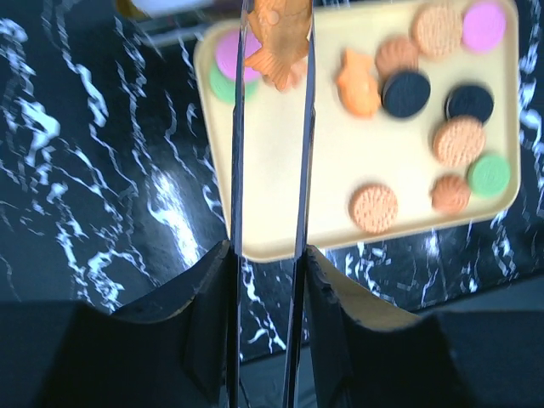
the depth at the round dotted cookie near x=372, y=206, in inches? 13.0 in.
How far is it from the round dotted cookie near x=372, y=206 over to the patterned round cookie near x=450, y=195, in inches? 3.2 in.
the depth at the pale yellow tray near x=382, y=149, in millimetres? 331 mm.
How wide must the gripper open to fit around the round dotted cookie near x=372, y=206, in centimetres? 4.8 cm.
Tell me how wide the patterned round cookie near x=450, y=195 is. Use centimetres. 3.7 cm.
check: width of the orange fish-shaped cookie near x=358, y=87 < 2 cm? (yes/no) No.
